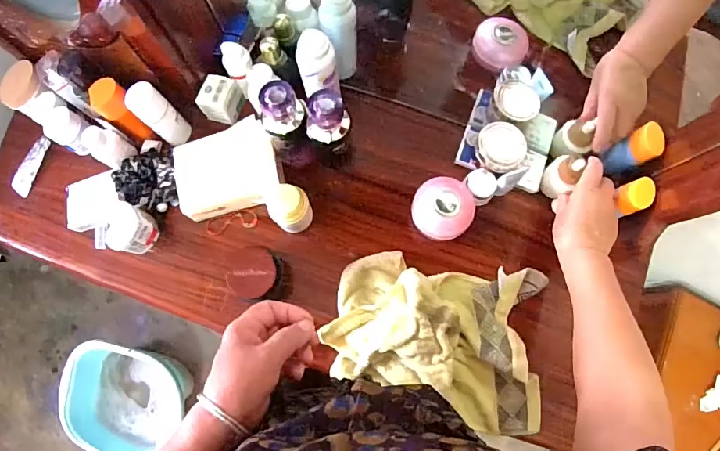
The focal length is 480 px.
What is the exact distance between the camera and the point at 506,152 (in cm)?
58.6

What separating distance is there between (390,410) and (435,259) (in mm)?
358

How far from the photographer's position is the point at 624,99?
540mm

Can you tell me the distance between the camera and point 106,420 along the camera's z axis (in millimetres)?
1181

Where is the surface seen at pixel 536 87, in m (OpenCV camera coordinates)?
(0.226, -0.193, 0.594)

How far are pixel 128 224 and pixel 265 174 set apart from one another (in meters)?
0.188

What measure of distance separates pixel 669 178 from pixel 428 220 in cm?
30.3

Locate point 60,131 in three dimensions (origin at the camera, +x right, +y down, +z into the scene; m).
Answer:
(-0.429, -0.159, 0.595)

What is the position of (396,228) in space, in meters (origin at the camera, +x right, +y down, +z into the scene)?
(0.050, 0.004, 0.663)

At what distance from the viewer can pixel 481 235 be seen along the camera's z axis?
0.654 metres

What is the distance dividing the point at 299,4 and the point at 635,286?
0.605 metres

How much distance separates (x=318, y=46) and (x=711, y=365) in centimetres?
99.8

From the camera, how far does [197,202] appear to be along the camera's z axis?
59.1 cm

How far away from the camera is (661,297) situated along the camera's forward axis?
0.844 metres

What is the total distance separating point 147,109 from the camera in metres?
0.556

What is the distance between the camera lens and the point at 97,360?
1224mm

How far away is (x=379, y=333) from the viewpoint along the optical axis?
1.839 ft
